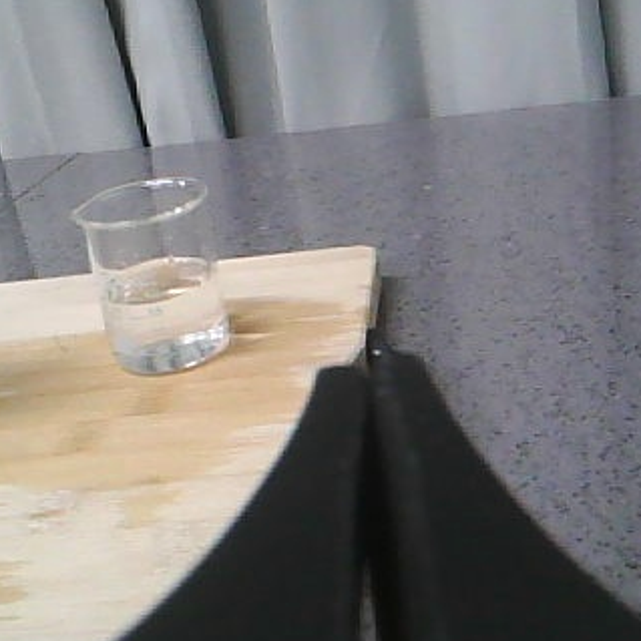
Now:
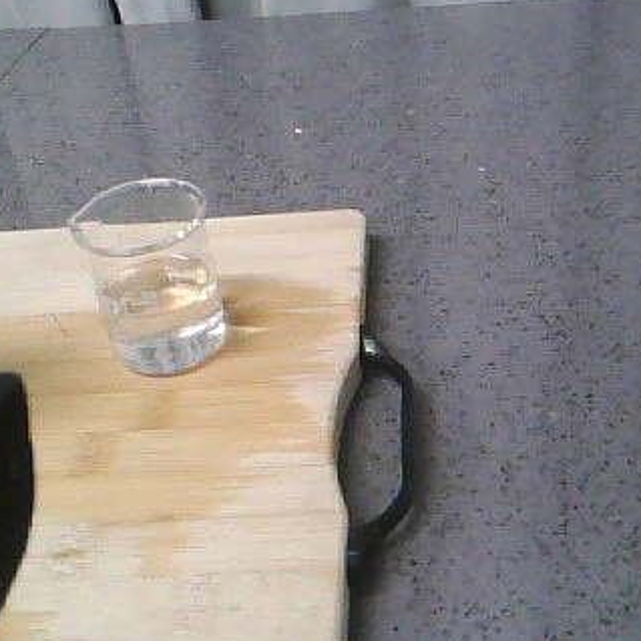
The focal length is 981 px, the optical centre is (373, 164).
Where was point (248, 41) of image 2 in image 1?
[270, 149]
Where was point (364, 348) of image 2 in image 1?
[372, 348]
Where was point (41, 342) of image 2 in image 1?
[41, 358]
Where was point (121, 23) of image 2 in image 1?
[150, 145]
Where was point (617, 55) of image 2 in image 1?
[633, 137]
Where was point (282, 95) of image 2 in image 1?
[300, 183]
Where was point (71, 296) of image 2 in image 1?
[76, 321]
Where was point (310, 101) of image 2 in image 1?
[328, 186]
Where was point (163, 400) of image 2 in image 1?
[160, 392]
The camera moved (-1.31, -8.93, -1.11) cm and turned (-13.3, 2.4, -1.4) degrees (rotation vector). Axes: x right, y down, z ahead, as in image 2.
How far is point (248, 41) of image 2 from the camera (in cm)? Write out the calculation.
Same point in image 1: (270, 149)
Lens distortion: small
Corrected for the turn = (270, 149) rotated by (13.3, -2.4, 1.4) degrees = (227, -88)
Parallax in y = -88 - 41 = -129 px
Pixels from centre = -88 - 164 = -252 px
Depth = (focal length × move down - pixels from centre × move ahead) / parallax = (981 × (-8.93) - (-252) × (-1.11)) / (-129) = (-8760.33 - 279.72) / (-129) = -9040.05 / (-129) = 70.1 cm
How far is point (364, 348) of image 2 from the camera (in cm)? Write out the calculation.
Same point in image 1: (372, 348)
Lens distortion: small
Corrected for the turn = (372, 348) rotated by (13.3, -2.4, 1.4) degrees = (329, 118)
Parallax in y = 118 - 348 = -230 px
Pixels from centre = 118 - 164 = -46 px
Depth = (focal length × move down - pixels from centre × move ahead) / parallax = (981 × (-8.93) - (-46) × (-1.11)) / (-230) = (-8760.33 - 51.06) / (-230) = -8811.39 / (-230) = 38.3 cm
